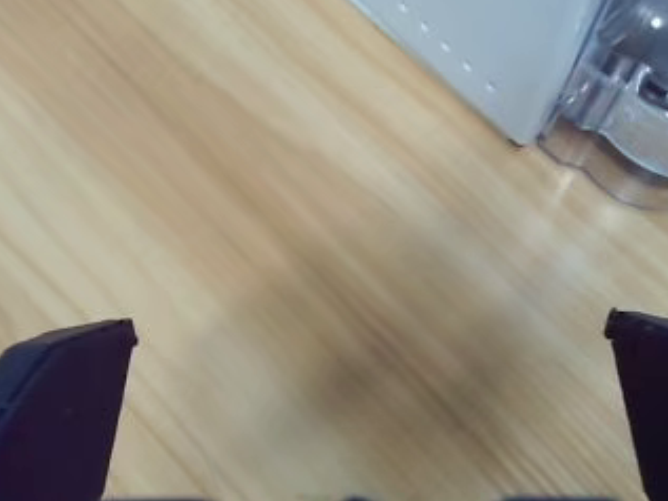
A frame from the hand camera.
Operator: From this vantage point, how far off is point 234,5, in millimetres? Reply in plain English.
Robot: Point 234,5 sits 290 mm from the camera.
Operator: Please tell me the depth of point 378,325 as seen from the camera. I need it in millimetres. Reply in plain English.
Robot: The range from the camera to point 378,325 is 236 mm.
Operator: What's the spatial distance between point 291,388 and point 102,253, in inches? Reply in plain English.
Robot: The straight-line distance between point 291,388 and point 102,253 is 3.7 in.
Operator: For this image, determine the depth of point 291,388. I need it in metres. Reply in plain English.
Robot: From the lens, point 291,388 is about 0.230 m away.
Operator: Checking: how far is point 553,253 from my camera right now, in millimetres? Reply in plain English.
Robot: The distance between the lens and point 553,253 is 241 mm.
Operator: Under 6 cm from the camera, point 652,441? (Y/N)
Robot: N.
